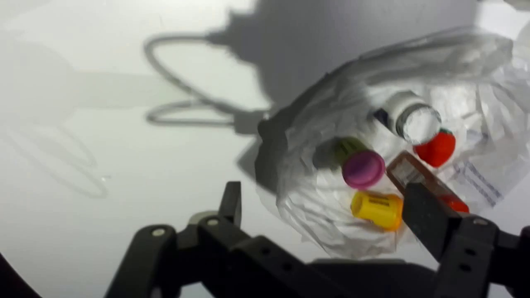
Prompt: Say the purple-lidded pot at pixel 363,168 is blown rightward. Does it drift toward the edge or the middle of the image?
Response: The edge

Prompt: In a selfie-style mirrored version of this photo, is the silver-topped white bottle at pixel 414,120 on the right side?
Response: No

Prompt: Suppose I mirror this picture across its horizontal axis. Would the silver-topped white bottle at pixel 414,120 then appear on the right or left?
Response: Right

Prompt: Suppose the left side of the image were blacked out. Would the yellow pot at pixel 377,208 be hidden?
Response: No

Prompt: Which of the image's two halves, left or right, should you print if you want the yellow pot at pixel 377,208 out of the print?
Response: Left

